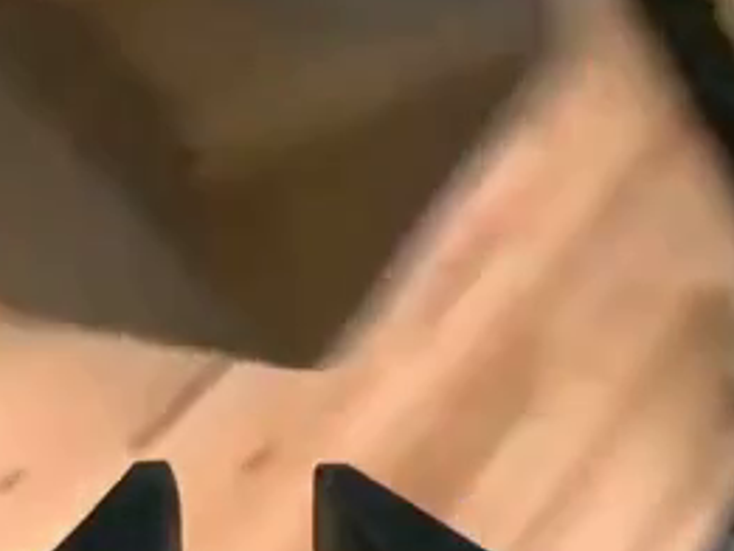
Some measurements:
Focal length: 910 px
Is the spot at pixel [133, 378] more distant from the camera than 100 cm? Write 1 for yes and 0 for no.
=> 0
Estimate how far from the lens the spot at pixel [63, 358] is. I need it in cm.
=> Around 45.3 cm.
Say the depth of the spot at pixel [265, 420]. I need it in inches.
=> I'd say 20.7 in.
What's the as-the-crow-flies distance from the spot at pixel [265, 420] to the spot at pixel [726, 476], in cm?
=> The distance is about 43.8 cm.
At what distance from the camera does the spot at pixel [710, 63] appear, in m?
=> Roughly 0.766 m.
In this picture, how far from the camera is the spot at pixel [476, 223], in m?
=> Somewhere near 0.654 m.
